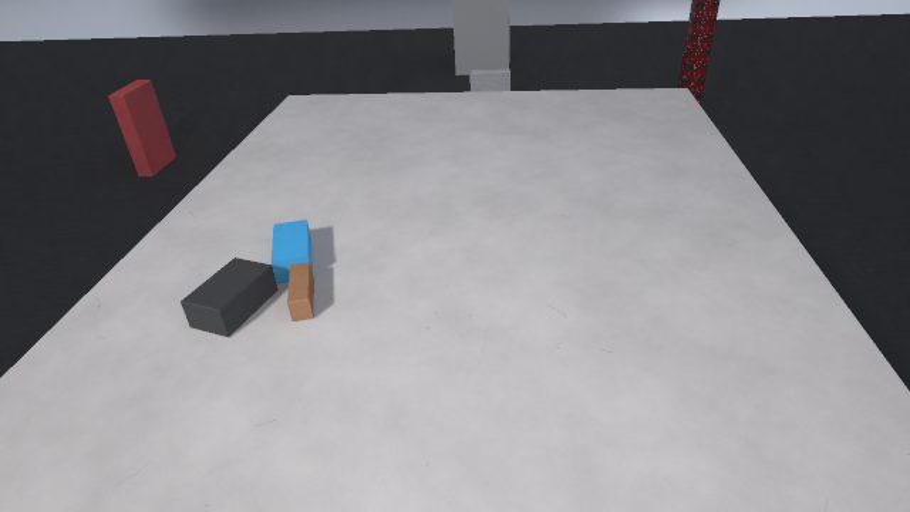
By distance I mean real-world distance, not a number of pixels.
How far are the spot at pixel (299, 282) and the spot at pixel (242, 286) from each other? 40 mm
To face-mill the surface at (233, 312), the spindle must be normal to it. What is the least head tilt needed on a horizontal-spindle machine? 0 degrees
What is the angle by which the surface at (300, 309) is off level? 89 degrees
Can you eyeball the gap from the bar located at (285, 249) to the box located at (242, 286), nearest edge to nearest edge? 7 mm
